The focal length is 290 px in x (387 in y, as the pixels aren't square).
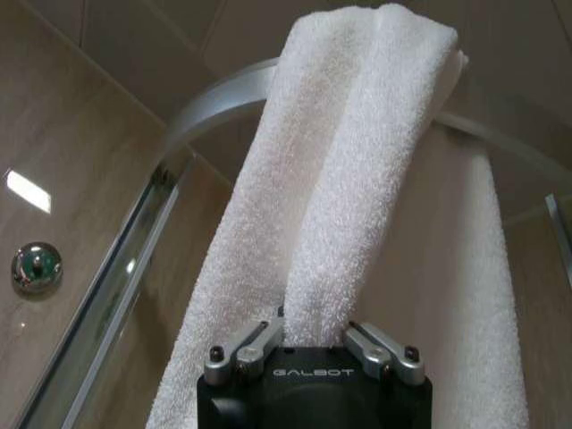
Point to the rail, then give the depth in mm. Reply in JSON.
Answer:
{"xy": [214, 93], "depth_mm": 404}

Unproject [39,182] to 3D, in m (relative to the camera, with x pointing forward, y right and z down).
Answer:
(0.781, -0.677, -0.074)

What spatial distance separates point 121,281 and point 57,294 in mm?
483

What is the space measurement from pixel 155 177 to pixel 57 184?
0.499 m

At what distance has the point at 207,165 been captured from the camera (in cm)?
103.9

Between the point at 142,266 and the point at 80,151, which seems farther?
the point at 80,151

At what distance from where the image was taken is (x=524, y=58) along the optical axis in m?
0.598

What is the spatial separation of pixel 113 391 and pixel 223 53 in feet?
2.285

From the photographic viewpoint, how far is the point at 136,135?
3.192 feet

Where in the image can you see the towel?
[349,179]

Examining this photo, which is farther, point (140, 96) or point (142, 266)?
point (140, 96)

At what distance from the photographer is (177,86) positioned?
2.845 ft

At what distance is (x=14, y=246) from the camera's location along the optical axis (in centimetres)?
71.5

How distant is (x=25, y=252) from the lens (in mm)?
716

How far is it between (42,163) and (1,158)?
0.079m

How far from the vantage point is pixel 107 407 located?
696 mm

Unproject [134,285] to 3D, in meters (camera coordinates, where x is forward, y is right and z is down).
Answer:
(0.397, -0.213, 0.068)

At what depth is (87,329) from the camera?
1.251ft

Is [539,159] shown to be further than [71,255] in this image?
No
